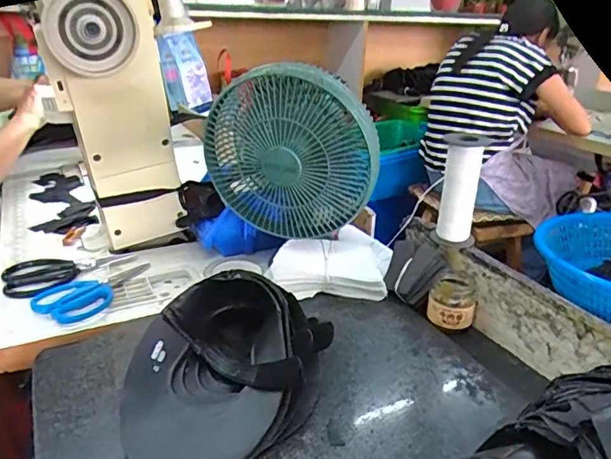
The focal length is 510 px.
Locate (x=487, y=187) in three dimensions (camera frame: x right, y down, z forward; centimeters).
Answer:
(59.2, -13.5, 166.7)

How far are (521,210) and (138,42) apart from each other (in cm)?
147.2

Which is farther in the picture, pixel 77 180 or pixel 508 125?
pixel 508 125

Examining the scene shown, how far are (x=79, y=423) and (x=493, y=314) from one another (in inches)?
20.01

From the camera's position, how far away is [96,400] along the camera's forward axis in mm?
530

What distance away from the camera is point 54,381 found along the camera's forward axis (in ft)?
1.798

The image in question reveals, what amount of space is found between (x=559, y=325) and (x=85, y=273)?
0.665 m

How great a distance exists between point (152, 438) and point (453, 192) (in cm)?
46.6

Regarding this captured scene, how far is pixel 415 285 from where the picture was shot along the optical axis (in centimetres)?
71.4

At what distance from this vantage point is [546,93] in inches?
63.83

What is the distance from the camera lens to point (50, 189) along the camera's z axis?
3.784ft

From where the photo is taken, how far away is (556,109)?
163.8cm

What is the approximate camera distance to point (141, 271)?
0.810 metres

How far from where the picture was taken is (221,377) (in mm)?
549

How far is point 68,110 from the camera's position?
744 mm

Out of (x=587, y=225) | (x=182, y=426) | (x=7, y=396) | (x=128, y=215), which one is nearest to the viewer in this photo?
(x=182, y=426)

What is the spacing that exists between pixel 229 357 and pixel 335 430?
0.145 metres

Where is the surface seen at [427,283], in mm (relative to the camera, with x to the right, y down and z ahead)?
(170, 75, 715)

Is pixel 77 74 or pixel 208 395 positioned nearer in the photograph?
pixel 208 395

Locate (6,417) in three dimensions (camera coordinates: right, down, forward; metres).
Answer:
(-0.388, 0.243, 0.664)

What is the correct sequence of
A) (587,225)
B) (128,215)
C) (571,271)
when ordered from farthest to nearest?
(587,225) > (571,271) > (128,215)

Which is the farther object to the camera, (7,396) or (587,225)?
(587,225)

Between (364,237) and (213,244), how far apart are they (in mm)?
250
